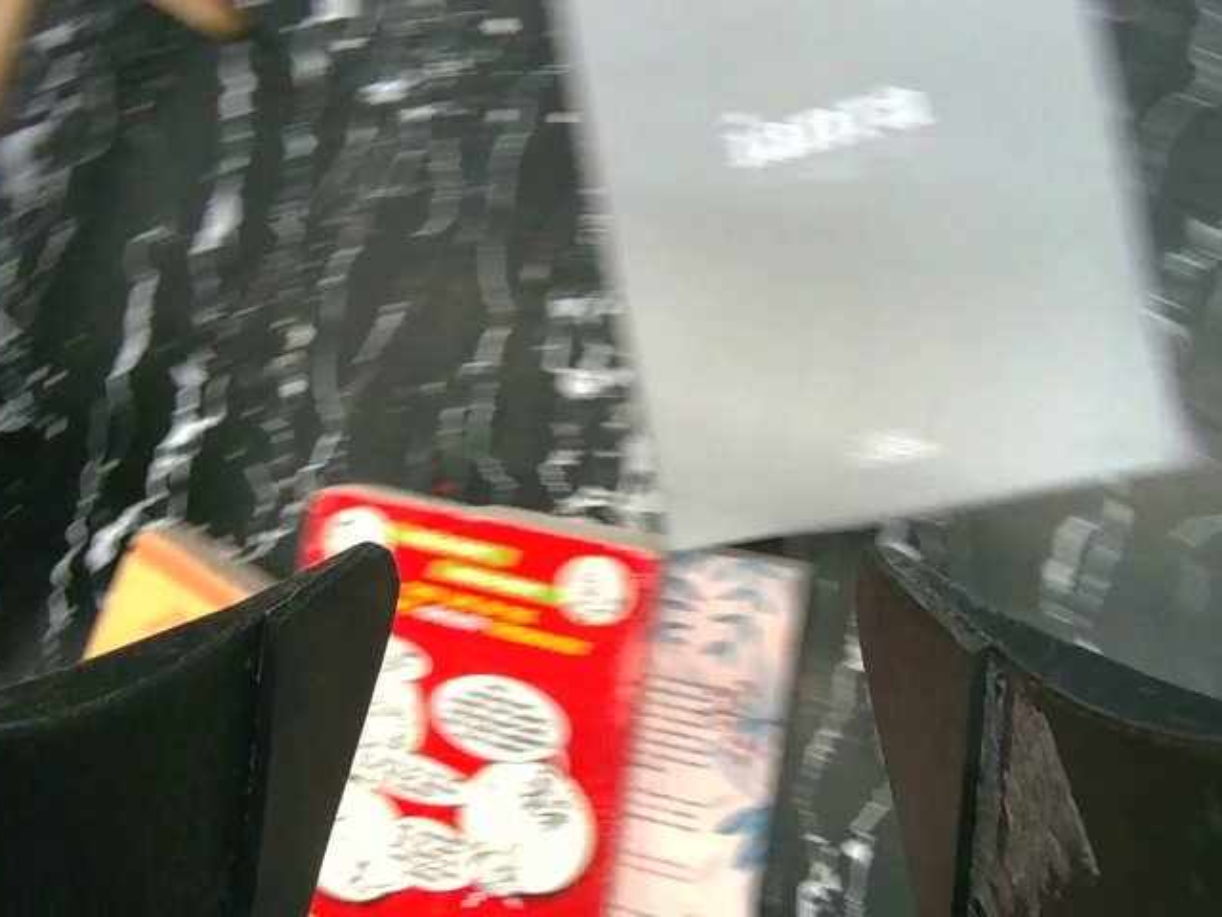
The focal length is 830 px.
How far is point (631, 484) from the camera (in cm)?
31.6
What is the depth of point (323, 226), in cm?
35.4
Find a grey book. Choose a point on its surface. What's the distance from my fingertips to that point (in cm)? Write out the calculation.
Where the fingertips would meet: pixel (618, 565), depth: about 14.9 cm
Grey book: pixel (863, 251), depth: about 25.6 cm
Ahead = object depth - fingertip depth = 25.6 - 14.9 = 10.7 cm
Right of the fingertips: about 7.0 cm
Down from the fingertips: about -8.4 cm
Straight-line distance = sqrt(ahead^2 + right^2 + down^2) = sqrt(10.7^2 + 7.0^2 + (-8.4)^2) = 15.3 cm
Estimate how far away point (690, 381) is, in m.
0.269
